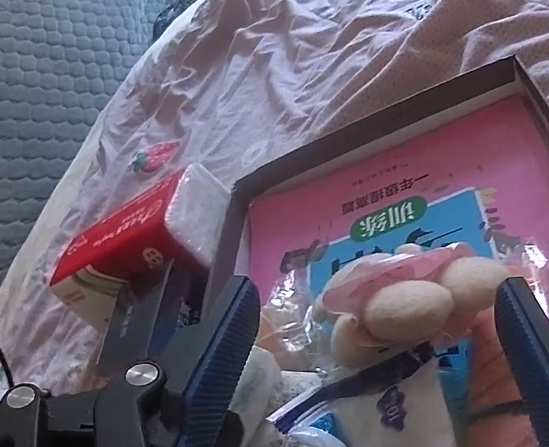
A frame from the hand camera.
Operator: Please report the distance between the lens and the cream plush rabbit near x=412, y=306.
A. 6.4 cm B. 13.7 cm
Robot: B. 13.7 cm
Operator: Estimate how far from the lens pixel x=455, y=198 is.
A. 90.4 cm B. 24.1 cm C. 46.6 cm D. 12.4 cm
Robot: B. 24.1 cm
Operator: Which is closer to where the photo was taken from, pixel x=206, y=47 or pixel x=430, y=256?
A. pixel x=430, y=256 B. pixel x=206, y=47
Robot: A. pixel x=430, y=256
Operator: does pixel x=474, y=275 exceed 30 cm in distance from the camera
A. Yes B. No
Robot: B. No
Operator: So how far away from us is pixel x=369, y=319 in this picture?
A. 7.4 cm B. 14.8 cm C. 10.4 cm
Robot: B. 14.8 cm
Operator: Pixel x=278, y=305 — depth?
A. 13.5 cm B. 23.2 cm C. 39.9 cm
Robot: B. 23.2 cm
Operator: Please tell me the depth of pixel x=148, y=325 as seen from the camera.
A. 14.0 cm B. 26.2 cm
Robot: B. 26.2 cm
